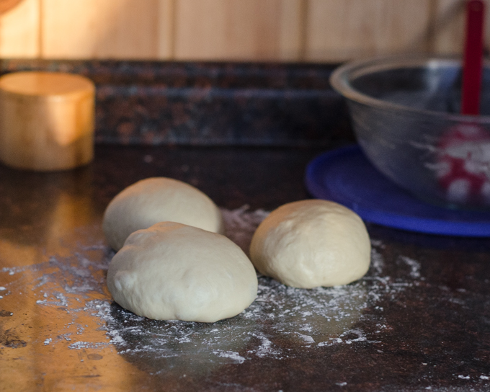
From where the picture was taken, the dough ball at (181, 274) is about 815 millimetres away.
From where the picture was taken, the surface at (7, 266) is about 908 millimetres away.
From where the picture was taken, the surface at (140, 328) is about 813 millimetres away.
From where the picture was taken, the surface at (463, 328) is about 840 millimetres away.
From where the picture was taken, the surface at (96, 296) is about 860 millimetres away.
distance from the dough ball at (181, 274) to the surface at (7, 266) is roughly 198 millimetres
